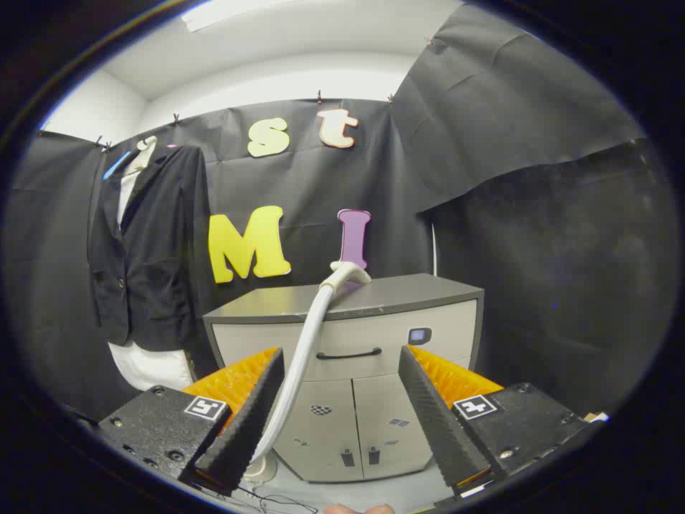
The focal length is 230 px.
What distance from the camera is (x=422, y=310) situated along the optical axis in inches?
14.47

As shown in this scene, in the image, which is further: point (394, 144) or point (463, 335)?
point (394, 144)

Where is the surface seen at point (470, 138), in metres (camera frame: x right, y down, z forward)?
(0.357, -0.385, 0.485)

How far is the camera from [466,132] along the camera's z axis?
494 millimetres

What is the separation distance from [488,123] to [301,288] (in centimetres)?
74.0

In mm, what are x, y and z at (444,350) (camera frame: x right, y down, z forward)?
(194, 202, 372)

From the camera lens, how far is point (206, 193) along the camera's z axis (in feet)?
1.79

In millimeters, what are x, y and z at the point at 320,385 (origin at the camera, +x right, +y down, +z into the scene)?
(-42, 279, 372)

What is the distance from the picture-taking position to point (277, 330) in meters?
0.36

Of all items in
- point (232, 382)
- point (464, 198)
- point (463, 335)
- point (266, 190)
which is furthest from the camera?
point (266, 190)

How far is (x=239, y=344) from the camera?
36.5 cm

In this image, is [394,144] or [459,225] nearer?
[459,225]

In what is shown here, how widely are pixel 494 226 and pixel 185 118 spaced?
1594 mm

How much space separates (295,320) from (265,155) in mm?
856

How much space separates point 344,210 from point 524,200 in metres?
0.68

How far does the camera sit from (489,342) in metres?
0.59

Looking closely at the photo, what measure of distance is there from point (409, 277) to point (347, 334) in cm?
32.3

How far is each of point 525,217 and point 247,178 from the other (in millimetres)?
984

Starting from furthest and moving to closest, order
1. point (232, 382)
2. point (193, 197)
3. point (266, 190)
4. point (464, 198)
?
1. point (266, 190)
2. point (464, 198)
3. point (193, 197)
4. point (232, 382)

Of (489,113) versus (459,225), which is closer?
(489,113)

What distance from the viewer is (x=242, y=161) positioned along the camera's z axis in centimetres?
84.2

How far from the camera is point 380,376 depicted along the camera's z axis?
37.3 centimetres

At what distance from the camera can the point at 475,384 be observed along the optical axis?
8.6 cm
